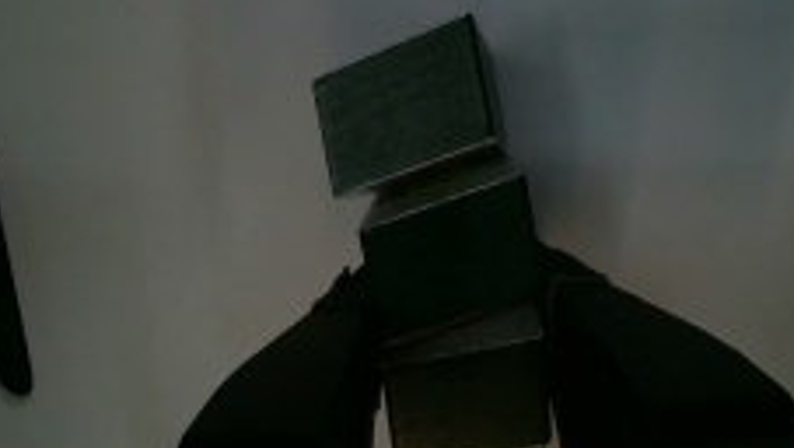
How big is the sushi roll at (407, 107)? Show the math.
Real span ≈ 3.5 cm
Endpoints: (324, 140), (487, 77)
Span in the image = √((487 - 324)² + (140 - 77)²) = 175 px
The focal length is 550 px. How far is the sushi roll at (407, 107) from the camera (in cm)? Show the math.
Depth = focal length · real span / span in the image = 550 · 3.5 / 175 = 11.0 cm
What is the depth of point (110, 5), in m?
0.17
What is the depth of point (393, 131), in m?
0.11
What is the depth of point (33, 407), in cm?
21.4
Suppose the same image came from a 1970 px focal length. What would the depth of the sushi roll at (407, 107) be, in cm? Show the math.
Depth = focal length · real span / span in the image = 1970 · 3.5 / 175 = 39.4 cm
